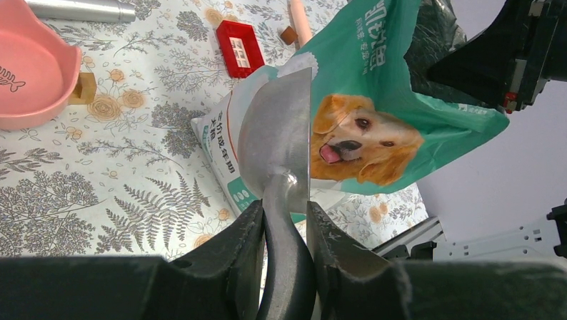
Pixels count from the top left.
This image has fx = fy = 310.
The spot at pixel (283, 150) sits 6.0 inches from the camera.
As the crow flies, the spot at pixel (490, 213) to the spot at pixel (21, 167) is 36.5 inches.
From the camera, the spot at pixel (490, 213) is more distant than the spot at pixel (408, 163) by 18.4 inches.
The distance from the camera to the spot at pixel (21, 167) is 13.5 inches.
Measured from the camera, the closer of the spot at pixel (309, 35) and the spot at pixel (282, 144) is the spot at pixel (282, 144).
